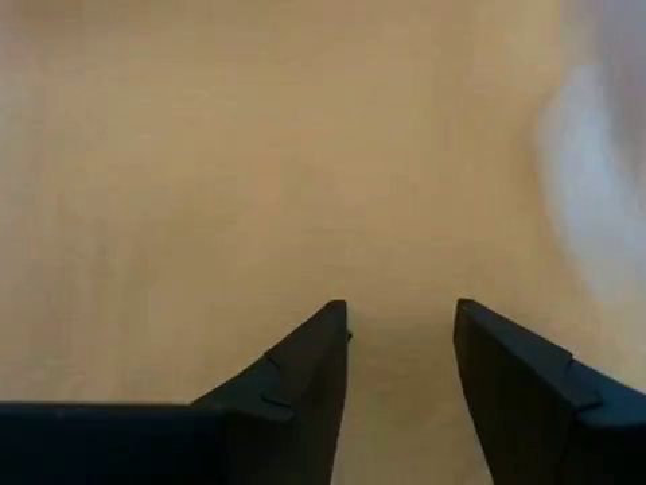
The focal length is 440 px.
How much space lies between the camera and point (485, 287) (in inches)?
4.98

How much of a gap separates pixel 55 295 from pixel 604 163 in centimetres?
17.6

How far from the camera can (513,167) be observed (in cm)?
13.8

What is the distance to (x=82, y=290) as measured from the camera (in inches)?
4.96

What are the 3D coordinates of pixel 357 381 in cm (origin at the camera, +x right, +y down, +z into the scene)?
(0.9, 3.7, 11.5)

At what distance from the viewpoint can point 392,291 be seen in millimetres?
124

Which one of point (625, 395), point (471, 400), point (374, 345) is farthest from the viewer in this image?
point (374, 345)

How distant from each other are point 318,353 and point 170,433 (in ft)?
0.135

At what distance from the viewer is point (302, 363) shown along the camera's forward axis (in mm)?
72

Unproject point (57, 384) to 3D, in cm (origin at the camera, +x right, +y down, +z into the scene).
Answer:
(-6.9, 3.7, 11.6)

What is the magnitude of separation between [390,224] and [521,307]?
46 millimetres

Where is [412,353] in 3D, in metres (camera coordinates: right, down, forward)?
(0.025, 0.030, 0.118)

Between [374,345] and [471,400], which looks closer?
[471,400]

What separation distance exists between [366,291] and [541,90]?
9.5cm

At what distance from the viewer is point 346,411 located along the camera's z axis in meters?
0.113

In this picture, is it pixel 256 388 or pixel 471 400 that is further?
pixel 471 400

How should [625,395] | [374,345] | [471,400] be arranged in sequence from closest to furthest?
1. [625,395]
2. [471,400]
3. [374,345]

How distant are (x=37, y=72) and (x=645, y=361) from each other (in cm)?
21.2

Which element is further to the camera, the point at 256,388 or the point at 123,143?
the point at 123,143

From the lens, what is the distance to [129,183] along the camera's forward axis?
0.136 m

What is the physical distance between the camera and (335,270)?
126 mm

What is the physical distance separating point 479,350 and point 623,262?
3.19 inches

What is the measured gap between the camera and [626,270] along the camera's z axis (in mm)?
130
